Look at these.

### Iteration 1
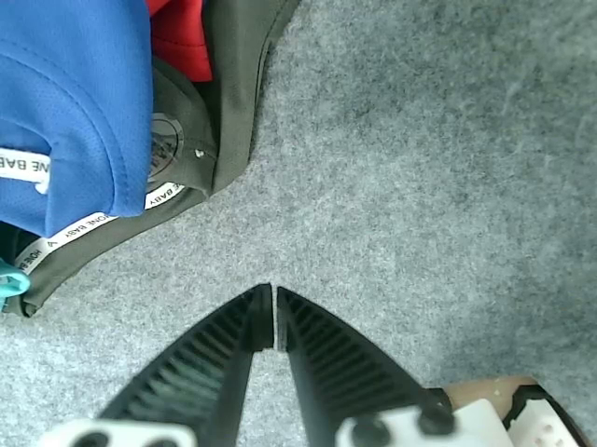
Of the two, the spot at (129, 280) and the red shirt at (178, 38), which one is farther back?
spot at (129, 280)


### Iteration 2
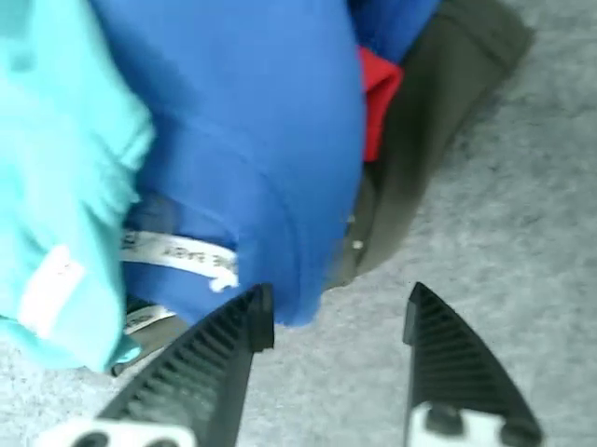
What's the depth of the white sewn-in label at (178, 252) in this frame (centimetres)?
12.2

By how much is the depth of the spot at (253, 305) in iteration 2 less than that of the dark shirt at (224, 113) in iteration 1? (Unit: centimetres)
7.9


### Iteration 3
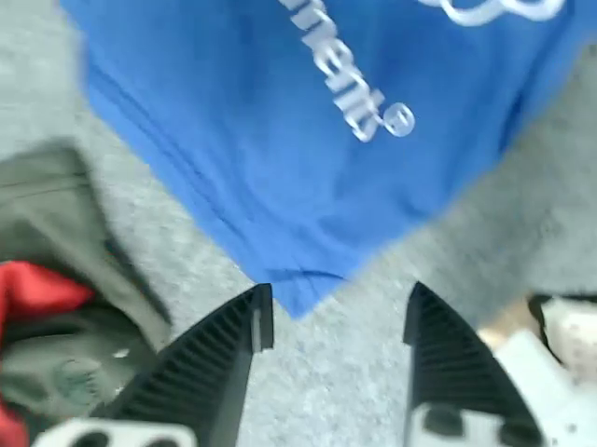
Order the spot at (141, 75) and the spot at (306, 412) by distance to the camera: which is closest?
spot at (141, 75)

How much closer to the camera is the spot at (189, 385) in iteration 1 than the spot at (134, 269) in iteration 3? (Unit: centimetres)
13.8

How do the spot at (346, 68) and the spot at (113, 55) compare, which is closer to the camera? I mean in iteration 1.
spot at (113, 55)

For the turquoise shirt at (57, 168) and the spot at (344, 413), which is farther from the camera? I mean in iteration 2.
spot at (344, 413)

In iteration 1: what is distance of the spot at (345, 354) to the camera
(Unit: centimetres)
9.7

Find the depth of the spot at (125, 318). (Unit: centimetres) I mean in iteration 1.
24.6

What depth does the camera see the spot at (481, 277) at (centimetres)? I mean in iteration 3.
21.8

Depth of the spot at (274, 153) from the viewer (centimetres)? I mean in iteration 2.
11.6

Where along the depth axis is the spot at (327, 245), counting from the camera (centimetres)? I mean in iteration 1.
22.1

